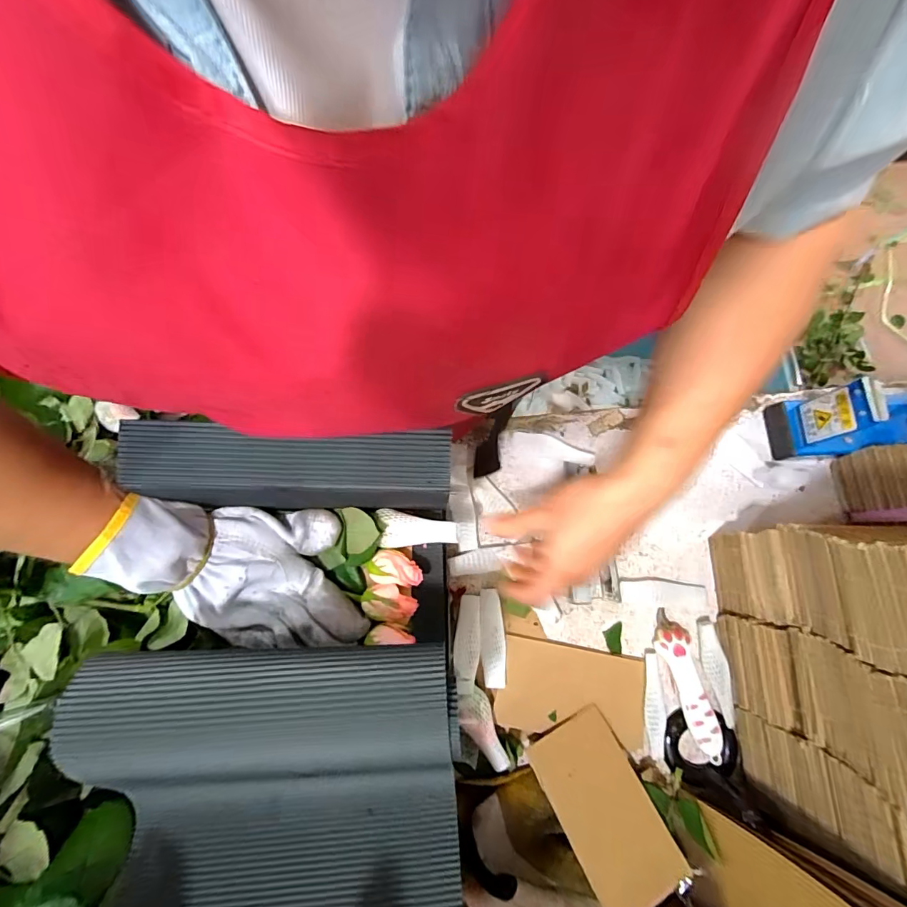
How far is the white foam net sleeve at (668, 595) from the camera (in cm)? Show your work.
Edges: (620, 593), (706, 593)
True span across the line of sight ≈ 8.6 cm
Span in the image = 706 - 620 = 86 px
Focal length ≈ 450 px
Depth = focal length × true span / span in the image = 450 × 8.6 / 86 = 45.0 cm
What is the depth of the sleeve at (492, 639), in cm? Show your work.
Edges: (492, 588), (494, 690)
True span across the line of sight ≈ 9.8 cm
Span in the image = √((494 - 492)² + (690 - 588)²) = 102 px
Depth = focal length × true span / span in the image = 450 × 9.8 / 102 = 43.2 cm
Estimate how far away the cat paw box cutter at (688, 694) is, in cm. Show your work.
Edges: (660, 608), (714, 765)
True span across the line of sight ≈ 15.7 cm
Span in the image = √((714 - 660)² + (765 - 608)²) = 166 px
Depth = focal length × true span / span in the image = 450 × 15.7 / 166 = 42.6 cm
